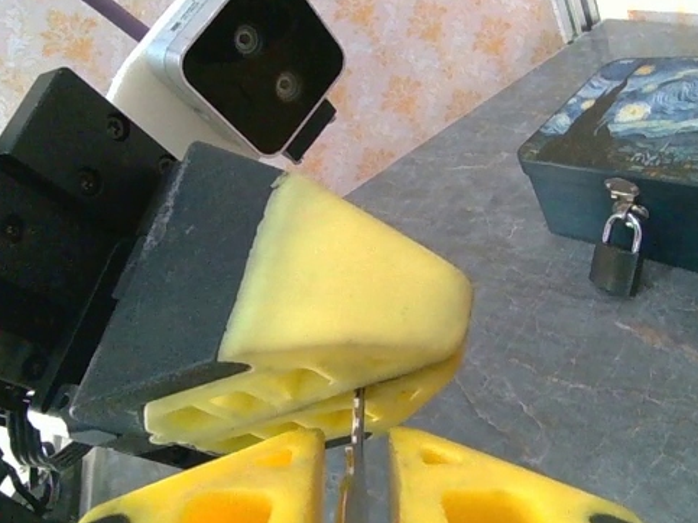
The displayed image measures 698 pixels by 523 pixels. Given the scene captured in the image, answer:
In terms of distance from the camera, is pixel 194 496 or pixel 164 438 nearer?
pixel 194 496

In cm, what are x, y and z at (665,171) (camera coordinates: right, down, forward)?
(18.0, -5.1, 31.5)

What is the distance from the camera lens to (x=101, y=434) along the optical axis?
0.360ft

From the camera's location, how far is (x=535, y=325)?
1.237 feet

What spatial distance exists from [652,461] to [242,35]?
0.273m

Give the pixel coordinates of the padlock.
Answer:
(617,254)

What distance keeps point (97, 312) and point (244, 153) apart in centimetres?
7.2

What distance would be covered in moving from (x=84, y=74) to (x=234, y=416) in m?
0.585

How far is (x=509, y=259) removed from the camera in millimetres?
435

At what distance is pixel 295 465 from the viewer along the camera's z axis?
78 mm

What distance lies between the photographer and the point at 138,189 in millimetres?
130

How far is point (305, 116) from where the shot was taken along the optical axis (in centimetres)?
17.2

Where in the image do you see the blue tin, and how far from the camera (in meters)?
(695, 175), 0.301 meters

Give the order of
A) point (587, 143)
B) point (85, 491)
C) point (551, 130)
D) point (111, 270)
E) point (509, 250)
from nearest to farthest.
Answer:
point (111, 270), point (587, 143), point (551, 130), point (509, 250), point (85, 491)

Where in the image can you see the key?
[353,486]

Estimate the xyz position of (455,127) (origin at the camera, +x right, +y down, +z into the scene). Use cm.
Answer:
(12.2, -15.2, 63.7)

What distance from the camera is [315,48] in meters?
0.164

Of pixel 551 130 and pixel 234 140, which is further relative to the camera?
pixel 551 130

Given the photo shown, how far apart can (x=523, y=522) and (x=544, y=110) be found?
22.35 inches

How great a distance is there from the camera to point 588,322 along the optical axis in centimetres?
35.8
